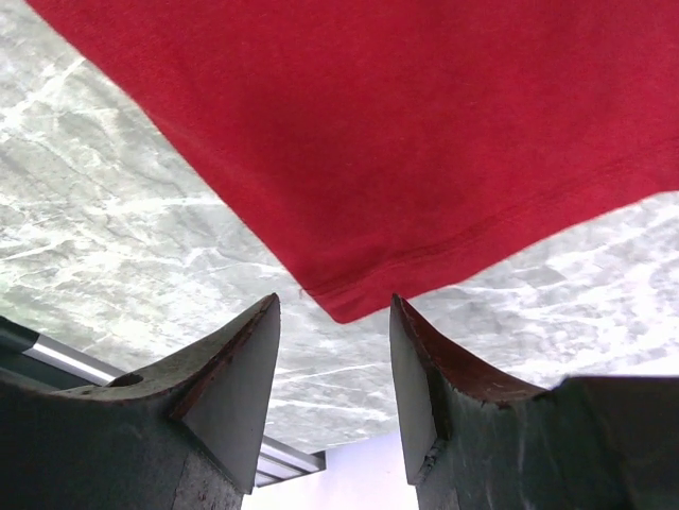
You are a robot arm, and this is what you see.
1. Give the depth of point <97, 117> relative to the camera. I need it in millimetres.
113 mm.
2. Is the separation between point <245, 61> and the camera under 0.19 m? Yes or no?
Yes.
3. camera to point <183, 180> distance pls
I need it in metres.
0.13 m.
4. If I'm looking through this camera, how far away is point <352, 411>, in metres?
0.29 m.
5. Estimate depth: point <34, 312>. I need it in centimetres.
17 cm.
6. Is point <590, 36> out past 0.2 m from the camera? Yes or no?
No.
